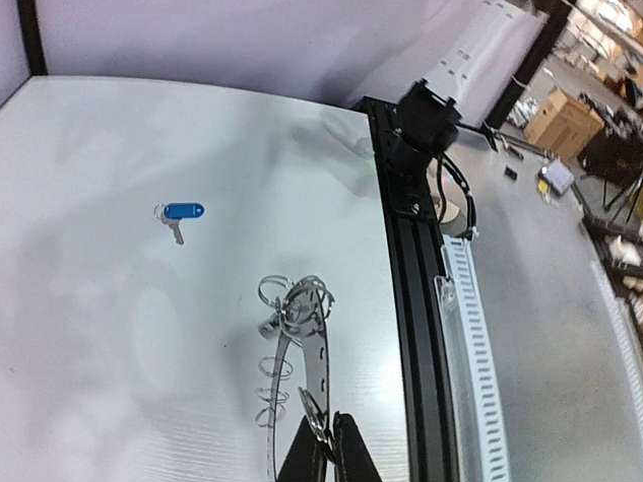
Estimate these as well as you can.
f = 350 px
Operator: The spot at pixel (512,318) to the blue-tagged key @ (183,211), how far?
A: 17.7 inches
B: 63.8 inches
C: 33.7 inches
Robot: A
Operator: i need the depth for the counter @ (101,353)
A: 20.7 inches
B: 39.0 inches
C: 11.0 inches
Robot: C
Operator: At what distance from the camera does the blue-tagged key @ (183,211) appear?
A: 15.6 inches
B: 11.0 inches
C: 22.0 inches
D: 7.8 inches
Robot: A
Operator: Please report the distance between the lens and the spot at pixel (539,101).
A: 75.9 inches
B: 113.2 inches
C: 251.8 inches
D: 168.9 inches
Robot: B
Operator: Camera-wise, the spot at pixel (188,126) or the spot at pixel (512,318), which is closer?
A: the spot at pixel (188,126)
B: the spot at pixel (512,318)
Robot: B
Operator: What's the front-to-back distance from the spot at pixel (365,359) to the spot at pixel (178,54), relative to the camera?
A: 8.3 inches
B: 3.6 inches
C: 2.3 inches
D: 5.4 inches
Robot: A
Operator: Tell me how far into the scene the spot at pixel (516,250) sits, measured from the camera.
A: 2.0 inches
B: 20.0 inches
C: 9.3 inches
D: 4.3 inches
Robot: B
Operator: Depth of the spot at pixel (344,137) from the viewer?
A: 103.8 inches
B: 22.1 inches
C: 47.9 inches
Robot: B
